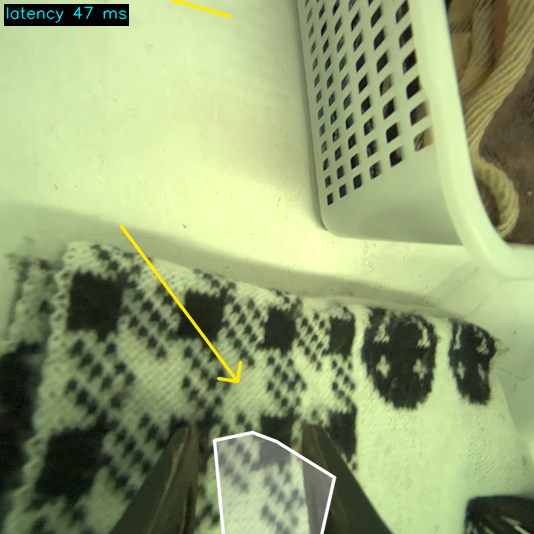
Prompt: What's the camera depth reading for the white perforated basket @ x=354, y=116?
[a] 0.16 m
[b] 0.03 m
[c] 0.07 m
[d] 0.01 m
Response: a

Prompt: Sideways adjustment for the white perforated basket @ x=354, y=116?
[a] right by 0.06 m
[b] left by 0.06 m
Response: a

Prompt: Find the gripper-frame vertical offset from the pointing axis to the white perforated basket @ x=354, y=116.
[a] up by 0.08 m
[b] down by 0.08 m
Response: a

